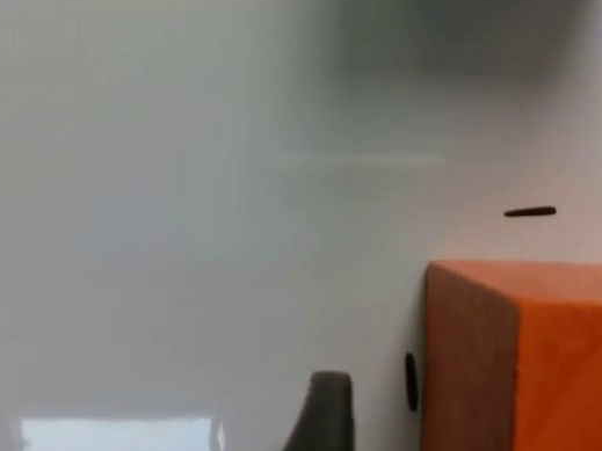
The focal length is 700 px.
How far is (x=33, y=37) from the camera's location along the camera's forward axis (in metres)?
0.14

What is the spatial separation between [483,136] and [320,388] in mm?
68

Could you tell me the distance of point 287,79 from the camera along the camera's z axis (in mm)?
143

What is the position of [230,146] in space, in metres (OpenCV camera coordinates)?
(-0.014, -0.016, 0.142)

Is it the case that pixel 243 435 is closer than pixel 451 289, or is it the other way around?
pixel 451 289

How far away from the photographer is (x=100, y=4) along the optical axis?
14.0cm

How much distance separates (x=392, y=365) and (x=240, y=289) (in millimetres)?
36

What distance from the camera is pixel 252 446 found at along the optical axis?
146 millimetres

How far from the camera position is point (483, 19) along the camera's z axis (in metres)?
0.14

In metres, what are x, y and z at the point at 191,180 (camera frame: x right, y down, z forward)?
(-0.022, -0.009, 0.142)

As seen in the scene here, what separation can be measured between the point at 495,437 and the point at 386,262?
0.177ft

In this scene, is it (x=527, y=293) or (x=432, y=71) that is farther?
(x=432, y=71)

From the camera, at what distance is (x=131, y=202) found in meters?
0.14

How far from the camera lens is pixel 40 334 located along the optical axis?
14.2 cm

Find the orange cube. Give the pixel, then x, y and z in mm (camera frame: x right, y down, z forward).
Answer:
(571, 377), at (33, 19, 87)

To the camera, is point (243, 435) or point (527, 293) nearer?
point (527, 293)

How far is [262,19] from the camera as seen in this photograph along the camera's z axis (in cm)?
14.2

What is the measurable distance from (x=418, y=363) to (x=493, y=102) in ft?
0.18
